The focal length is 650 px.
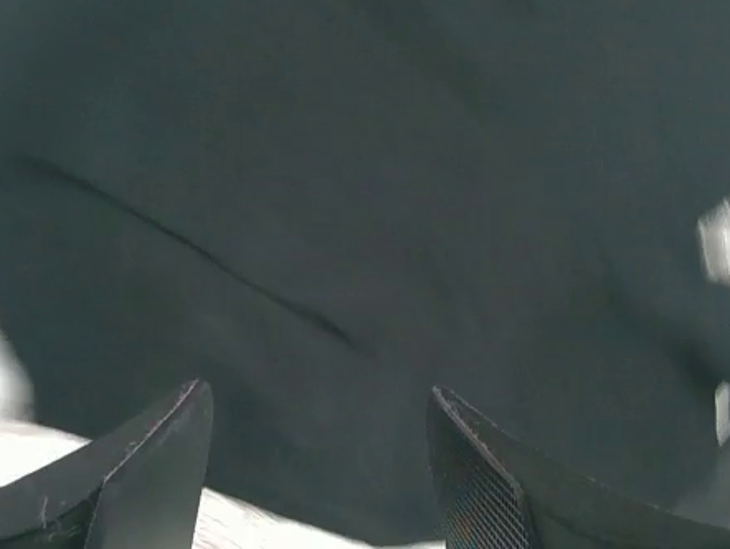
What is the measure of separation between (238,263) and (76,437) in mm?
92

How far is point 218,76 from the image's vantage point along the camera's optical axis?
249 mm

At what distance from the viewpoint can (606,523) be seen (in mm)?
73

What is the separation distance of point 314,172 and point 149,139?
0.217ft

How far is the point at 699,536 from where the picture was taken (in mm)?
66

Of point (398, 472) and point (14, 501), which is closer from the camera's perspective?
point (14, 501)

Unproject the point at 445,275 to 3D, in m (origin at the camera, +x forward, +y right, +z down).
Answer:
(0.296, 0.036, 0.001)

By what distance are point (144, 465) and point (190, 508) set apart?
0.125ft

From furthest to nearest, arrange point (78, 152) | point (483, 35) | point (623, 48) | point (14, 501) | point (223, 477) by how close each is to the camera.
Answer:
point (623, 48)
point (483, 35)
point (223, 477)
point (78, 152)
point (14, 501)

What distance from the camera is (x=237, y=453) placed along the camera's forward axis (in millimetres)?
264

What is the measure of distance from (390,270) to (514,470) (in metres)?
0.193

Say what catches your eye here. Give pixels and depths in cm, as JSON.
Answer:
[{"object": "black cloth", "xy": [349, 166], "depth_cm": 27.3}]

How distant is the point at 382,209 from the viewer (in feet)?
0.922

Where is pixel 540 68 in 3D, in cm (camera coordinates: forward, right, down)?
(30.6, 7.9, -9.3)

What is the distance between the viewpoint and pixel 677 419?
14.21 inches

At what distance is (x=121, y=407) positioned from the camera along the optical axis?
0.244 m

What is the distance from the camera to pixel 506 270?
30.8 cm

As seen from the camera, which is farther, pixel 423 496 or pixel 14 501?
pixel 423 496
